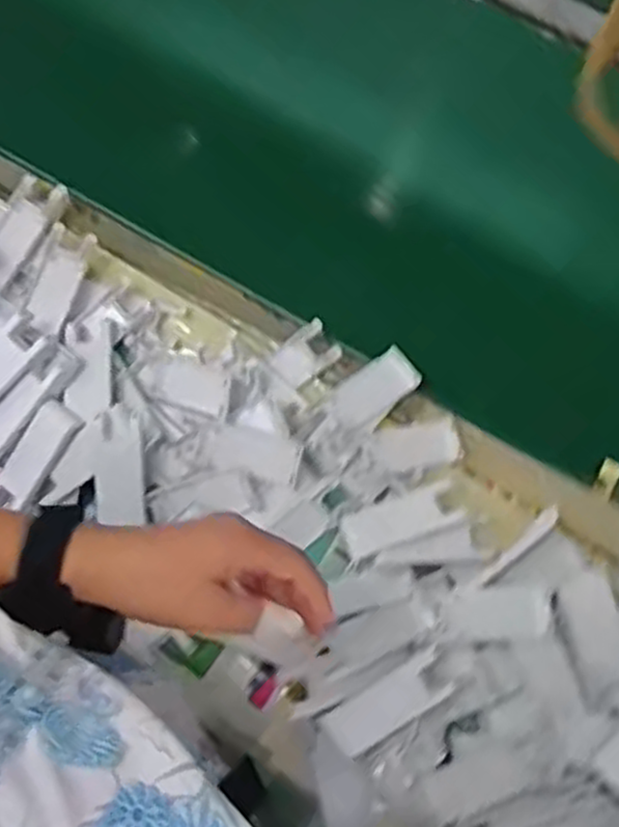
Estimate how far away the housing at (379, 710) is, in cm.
60.0
